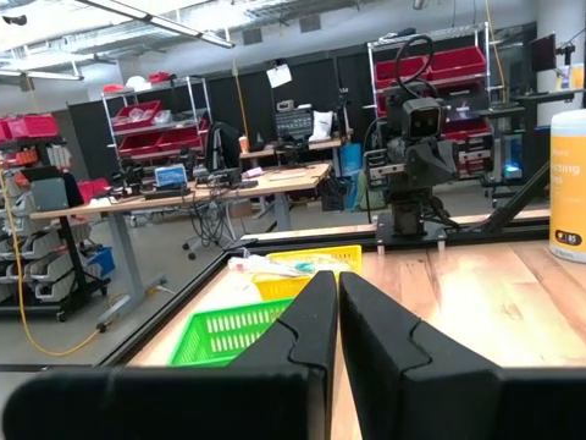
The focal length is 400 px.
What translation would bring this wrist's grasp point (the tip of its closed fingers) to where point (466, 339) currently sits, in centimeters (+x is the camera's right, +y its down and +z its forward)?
(18.1, 11.2, 32.3)

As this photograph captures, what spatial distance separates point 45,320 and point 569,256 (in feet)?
10.715

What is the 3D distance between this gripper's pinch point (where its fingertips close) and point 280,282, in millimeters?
443

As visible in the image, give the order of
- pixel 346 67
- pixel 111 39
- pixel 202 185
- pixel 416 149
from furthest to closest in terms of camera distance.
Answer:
pixel 111 39, pixel 346 67, pixel 202 185, pixel 416 149

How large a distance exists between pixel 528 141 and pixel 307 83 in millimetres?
2282

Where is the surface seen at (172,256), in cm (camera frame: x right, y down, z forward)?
(-116.4, 35.0, 385.4)

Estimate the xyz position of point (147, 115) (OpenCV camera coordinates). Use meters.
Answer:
(-1.633, -1.168, 4.464)

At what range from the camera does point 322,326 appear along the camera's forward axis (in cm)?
7.3

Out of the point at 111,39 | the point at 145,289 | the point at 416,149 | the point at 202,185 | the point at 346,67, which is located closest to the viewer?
the point at 416,149

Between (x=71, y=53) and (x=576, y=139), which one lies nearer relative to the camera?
(x=576, y=139)

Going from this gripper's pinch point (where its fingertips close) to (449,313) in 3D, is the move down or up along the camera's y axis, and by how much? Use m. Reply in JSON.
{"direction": "down", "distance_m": 0.097}

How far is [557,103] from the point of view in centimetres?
341.5

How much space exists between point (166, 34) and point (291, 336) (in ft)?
18.007

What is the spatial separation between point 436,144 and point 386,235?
254 mm

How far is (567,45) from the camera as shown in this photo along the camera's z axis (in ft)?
10.237

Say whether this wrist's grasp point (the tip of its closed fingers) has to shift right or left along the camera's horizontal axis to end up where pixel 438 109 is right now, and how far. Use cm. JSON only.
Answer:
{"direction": "right", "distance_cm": 19.1}

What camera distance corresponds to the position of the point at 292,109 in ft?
13.179

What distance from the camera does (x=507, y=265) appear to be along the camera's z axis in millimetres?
595

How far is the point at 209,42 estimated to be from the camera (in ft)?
15.892

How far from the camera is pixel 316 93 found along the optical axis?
4.340 metres

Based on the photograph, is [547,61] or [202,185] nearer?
[202,185]

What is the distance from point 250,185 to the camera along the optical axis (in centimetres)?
223.7

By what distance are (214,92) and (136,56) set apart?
1.325 m

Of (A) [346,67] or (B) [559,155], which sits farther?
(A) [346,67]

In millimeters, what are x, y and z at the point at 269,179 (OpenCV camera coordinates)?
(-140, -240, 2341)

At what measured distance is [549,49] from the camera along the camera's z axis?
313.4 centimetres

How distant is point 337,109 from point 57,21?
3.235m
